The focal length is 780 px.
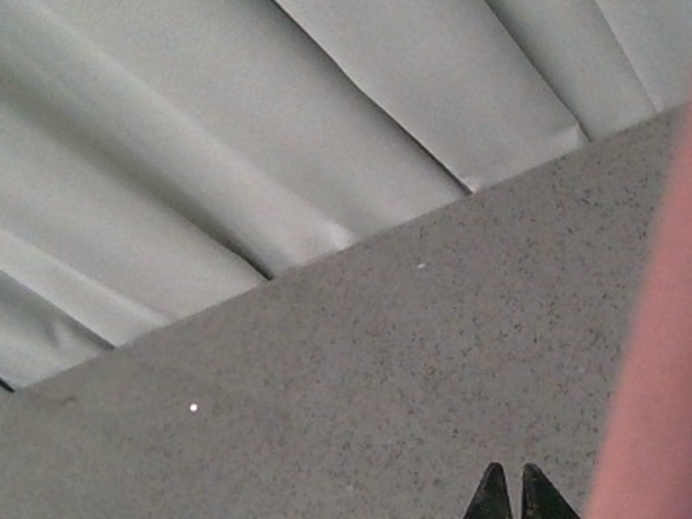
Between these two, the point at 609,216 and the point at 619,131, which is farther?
the point at 619,131

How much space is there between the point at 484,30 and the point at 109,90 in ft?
0.744

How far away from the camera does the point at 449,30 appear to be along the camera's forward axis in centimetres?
38.0

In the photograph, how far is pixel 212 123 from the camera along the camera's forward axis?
0.460 metres

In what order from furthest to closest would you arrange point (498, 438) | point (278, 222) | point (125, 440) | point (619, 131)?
point (125, 440) → point (278, 222) → point (619, 131) → point (498, 438)

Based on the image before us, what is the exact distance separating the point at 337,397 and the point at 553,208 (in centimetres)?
16.9

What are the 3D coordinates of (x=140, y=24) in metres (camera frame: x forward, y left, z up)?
(0.408, 0.101, 0.117)

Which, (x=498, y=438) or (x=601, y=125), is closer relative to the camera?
(x=498, y=438)

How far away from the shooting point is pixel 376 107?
0.435 meters

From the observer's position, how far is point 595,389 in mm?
347

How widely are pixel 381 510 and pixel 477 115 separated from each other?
0.711 ft

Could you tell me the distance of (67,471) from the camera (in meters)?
0.643

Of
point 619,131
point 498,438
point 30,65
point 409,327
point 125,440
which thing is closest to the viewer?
point 498,438

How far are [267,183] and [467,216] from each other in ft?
0.428

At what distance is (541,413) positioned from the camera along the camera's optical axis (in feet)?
1.183

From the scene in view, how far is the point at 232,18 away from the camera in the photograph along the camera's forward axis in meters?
0.399

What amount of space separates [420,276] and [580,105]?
136 mm

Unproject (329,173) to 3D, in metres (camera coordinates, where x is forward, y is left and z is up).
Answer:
(0.480, 0.009, 0.052)

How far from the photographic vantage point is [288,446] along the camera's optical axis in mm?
473

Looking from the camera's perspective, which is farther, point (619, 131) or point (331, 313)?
point (331, 313)

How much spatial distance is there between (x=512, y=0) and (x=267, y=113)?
146 mm

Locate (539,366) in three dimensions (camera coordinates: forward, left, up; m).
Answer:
(0.376, -0.096, -0.053)

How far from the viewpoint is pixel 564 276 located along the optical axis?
394 millimetres
